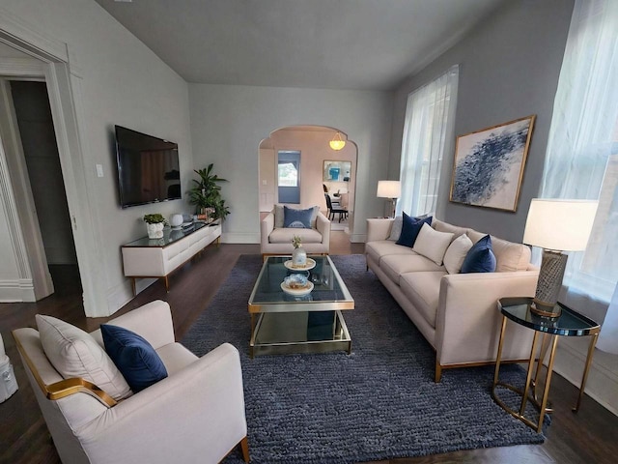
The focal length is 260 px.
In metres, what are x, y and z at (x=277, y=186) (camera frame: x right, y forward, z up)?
(-1.03, 8.68, 1.51)

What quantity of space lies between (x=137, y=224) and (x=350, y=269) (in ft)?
9.46

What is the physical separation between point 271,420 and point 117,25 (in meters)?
4.02

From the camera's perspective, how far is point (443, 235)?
277 centimetres

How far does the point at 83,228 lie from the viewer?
2457 mm

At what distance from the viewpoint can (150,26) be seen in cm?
296

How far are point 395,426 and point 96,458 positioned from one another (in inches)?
54.2

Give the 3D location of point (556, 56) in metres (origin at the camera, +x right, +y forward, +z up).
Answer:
(1.91, 2.04, 1.35)

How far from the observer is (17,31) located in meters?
1.79

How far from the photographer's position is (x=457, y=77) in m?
3.19

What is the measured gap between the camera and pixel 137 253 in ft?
9.53

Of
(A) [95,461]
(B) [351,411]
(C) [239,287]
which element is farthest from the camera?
(C) [239,287]

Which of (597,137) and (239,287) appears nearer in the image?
(597,137)

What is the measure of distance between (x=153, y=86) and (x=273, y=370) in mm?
3953

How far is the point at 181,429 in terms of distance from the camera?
3.16 feet

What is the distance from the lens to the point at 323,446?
1.37m

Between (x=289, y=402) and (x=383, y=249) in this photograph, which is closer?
(x=289, y=402)

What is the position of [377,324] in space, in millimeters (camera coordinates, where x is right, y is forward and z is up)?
(645, 2506, -874)

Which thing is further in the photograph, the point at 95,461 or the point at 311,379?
the point at 311,379

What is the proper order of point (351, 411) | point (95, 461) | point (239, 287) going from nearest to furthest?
point (95, 461)
point (351, 411)
point (239, 287)

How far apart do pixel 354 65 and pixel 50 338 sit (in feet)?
14.4

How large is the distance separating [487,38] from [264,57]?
2.68 metres

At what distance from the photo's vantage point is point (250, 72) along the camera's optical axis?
13.9 ft
